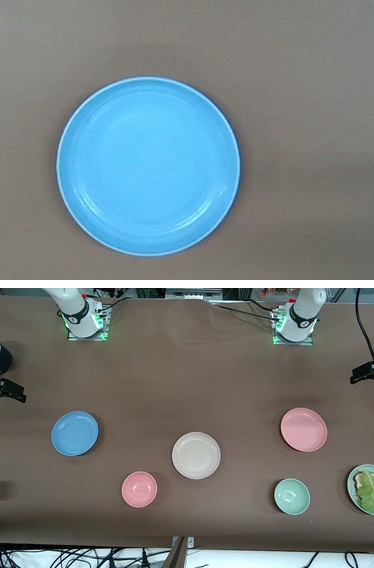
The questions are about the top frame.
Input: What's the camera depth reading for the light blue plate @ (148,166)?
A) 25.6 cm
B) 5.4 cm
C) 55.5 cm
D) 11.8 cm
Output: C
Input: Tell me the width of the light blue plate @ (148,166) in the real world.
A) 20.1 cm
B) 4.5 cm
C) 9.5 cm
D) 2.1 cm
Output: A
